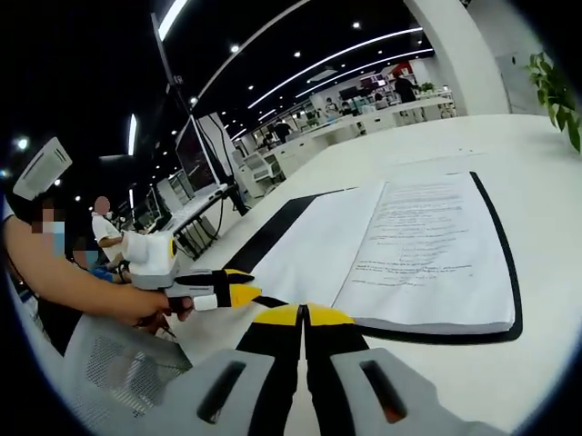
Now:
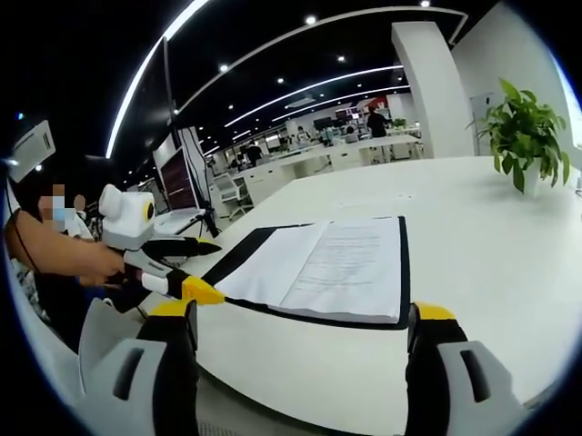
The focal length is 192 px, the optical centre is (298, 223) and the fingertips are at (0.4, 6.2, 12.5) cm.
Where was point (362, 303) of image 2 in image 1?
[468, 303]
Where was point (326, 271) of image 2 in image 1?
[399, 249]
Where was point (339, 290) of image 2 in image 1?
[425, 281]
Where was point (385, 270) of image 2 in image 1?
[484, 243]
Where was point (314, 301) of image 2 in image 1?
[388, 302]
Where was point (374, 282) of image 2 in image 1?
[474, 264]
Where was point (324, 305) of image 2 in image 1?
[406, 310]
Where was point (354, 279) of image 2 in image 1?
[443, 261]
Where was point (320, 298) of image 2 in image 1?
[397, 297]
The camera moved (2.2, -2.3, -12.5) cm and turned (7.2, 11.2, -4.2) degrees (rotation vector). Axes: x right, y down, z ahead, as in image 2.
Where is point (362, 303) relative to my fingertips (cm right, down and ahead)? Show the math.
Same point in image 1: (468, 303)
Lens distortion: too large to triangulate
Estimated depth ≈ 24.3 cm
Right of the camera ≈ 8.9 cm
Down from the camera ≈ 11.3 cm
Offset = (right, down, depth) − fingertips = (8.9, 11.3, 24.3) − (0.4, 6.2, 12.5) = (8.5, 5.1, 11.8) cm
Would closing now pinch that exact spot? no
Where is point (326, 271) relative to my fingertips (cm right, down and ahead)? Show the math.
Same point in image 1: (399, 249)
Lens distortion: too large to triangulate
Estimated depth ≈ 33.7 cm
Right of the camera ≈ 5.1 cm
Down from the camera ≈ 8.7 cm
Offset = (right, down, depth) − fingertips = (5.1, 8.7, 33.7) − (0.4, 6.2, 12.5) = (4.7, 2.5, 21.2) cm
Would closing now pinch that exact spot? no
